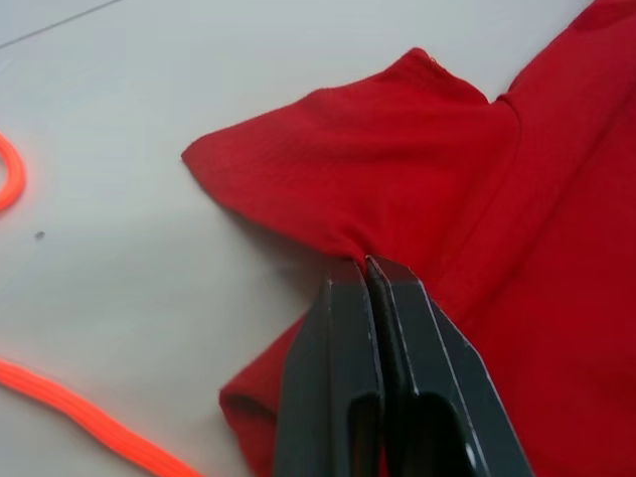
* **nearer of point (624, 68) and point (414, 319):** point (414, 319)
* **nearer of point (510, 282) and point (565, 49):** point (510, 282)
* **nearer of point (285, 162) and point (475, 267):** point (475, 267)
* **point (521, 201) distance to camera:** 5.2 inches
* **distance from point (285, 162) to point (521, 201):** 3.2 inches
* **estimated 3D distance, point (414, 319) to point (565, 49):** 7.8 inches
